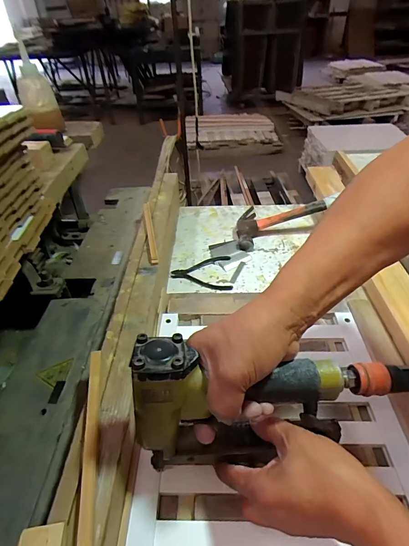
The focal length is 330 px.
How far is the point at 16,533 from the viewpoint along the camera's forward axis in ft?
0.908

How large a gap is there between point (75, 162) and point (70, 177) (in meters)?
0.031

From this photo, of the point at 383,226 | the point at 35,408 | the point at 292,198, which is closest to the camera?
the point at 383,226

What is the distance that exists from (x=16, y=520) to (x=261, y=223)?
0.579 meters

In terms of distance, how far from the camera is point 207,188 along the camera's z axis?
2357 millimetres

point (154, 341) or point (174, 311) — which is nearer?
point (154, 341)

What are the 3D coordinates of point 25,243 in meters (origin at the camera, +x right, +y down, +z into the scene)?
(-0.184, -0.030, 0.338)

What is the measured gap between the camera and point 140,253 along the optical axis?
52.2 centimetres

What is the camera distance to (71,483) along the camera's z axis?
0.274 meters

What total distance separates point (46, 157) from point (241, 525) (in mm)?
532

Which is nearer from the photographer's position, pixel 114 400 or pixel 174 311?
pixel 114 400

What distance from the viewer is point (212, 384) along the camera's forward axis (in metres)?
0.249

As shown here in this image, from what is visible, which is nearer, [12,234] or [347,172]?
[12,234]

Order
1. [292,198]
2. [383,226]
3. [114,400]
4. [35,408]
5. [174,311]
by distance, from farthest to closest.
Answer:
[292,198] > [174,311] > [35,408] > [114,400] > [383,226]

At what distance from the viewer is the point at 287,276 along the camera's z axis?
268mm

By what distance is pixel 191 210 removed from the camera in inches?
31.42

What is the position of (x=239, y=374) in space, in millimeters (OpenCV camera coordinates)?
(25, 73, 237)

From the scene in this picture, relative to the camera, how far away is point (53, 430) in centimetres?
34.4

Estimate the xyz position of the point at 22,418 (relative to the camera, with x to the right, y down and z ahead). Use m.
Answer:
(-0.198, 0.157, 0.356)

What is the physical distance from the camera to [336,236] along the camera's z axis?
277mm

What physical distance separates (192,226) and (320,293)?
19.69 inches

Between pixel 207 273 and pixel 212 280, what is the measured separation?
0.022 metres

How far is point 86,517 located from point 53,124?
63.5 cm
